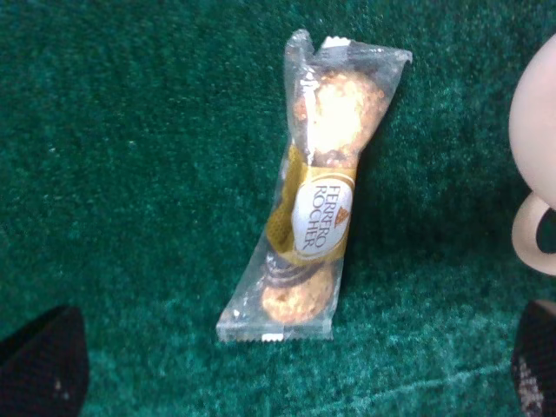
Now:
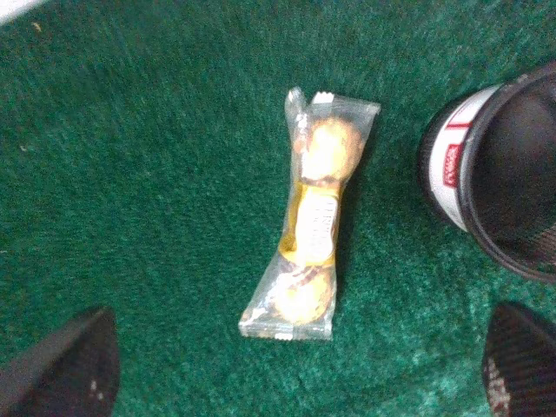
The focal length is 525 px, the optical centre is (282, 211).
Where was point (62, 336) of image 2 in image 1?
on the gripper
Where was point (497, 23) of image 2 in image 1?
out of view
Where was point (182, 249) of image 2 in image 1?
out of view
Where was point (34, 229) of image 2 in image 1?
out of view
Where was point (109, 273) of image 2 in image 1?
out of view
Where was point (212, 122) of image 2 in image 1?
out of view
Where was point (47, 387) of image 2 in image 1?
on the gripper
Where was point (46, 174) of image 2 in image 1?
out of view
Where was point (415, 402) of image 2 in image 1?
out of view
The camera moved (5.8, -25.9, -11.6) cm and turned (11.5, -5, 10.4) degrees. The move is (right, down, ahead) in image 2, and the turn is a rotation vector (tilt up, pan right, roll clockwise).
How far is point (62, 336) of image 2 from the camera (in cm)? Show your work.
In image 1: it moves with the camera, so can't triangulate
Depth ≈ 10.3 cm
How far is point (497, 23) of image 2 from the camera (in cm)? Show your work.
In image 1: out of view, so can't triangulate
Depth ≈ 29.8 cm
